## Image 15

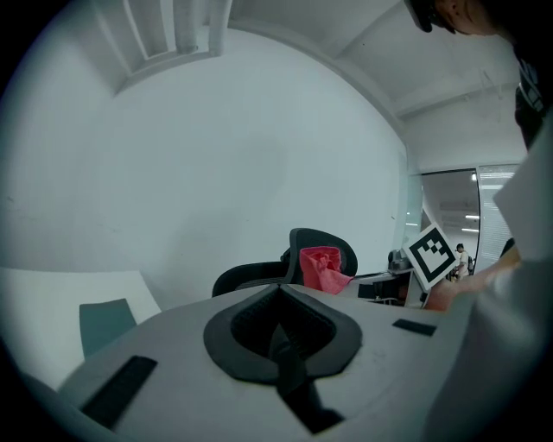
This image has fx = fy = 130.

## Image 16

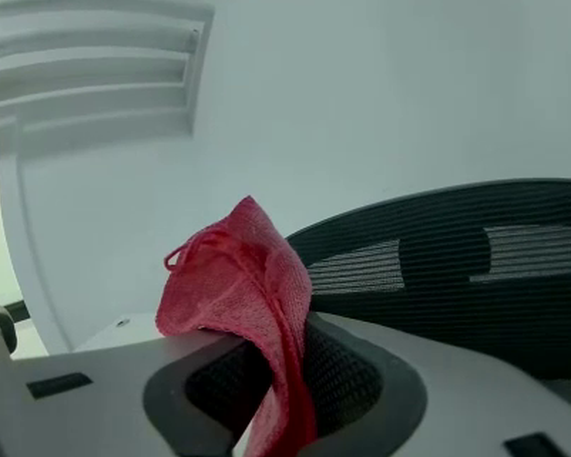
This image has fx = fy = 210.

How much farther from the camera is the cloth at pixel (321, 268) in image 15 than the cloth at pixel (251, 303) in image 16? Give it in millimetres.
79
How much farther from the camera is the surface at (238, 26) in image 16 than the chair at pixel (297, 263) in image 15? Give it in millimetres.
382
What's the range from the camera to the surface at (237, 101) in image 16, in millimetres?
729
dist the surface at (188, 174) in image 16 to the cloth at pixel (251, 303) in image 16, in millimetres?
1200
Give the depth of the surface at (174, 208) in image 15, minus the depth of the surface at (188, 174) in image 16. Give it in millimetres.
-672
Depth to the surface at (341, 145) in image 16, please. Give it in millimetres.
478
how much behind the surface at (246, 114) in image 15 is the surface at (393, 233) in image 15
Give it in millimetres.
528
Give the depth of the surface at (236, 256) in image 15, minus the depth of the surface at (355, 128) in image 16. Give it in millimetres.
118
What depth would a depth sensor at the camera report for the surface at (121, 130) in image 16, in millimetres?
909
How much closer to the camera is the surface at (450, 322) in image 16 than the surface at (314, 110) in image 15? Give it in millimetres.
544
